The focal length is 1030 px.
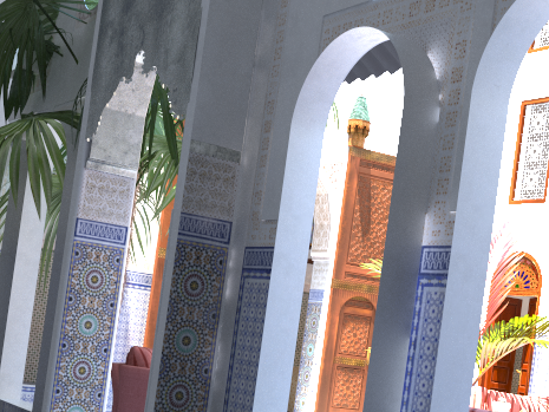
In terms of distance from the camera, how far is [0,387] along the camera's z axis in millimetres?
6164

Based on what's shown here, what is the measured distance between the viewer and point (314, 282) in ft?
29.1

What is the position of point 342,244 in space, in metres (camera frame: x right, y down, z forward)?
(0.58, 0.33, 8.70)

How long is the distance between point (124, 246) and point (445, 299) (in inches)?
104

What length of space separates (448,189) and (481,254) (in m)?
0.31

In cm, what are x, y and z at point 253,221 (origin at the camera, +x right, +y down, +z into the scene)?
(-9, 7, 423)

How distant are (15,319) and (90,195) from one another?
4.69 feet

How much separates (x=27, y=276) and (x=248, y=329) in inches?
102

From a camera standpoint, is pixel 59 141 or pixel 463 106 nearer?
pixel 463 106

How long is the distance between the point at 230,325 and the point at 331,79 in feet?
3.63

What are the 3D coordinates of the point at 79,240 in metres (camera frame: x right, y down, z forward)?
(-0.96, 0.17, 5.15)

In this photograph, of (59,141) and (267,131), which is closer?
(267,131)

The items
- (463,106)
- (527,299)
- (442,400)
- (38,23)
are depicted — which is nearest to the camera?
(442,400)

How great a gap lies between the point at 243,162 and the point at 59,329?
139 centimetres

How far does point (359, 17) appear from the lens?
3.84 metres

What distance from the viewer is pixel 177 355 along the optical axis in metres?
4.21

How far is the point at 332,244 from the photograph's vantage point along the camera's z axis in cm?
875

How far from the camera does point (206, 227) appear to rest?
4.30 meters

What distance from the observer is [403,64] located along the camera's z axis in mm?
3325

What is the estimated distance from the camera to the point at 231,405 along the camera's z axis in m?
4.11

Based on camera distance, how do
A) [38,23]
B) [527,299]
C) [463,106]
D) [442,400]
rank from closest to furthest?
1. [442,400]
2. [463,106]
3. [38,23]
4. [527,299]

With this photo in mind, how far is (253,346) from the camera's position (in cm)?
405

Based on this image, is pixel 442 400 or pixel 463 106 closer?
pixel 442 400
